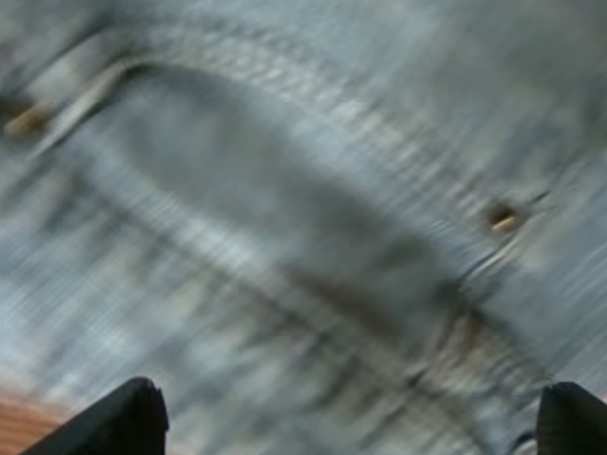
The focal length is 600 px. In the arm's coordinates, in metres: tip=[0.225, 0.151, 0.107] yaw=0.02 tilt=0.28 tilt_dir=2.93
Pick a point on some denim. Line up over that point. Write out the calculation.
Denim: pixel (417, 90)
Going straight down, the gripper lands at: (443, 188)
Offset right in the picture ≈ -0.010 m
Offset up in the picture ≈ 0.030 m
Picture right, in the arm's axes = (cos(yaw), sin(yaw)) = (cos(0.02), sin(0.02)) = (1.000, 0.020)
Picture up, in the arm's axes = (-sin(yaw), cos(yaw)) = (-0.020, 1.000)
Move = offset right × picture right + offset up × picture up = -0.010 × (1.000, 0.020) + 0.030 × (-0.020, 1.000) = (-0.011, 0.030) m
Goal = tip + move = (0.225, 0.151) + (-0.011, 0.030) = (0.214, 0.181) m
Length of the move = √((-0.011)² + 0.030²) = 0.032 m
Lined up before the move (within 0.02 m)? 0.032 ≥ 0.02, so no
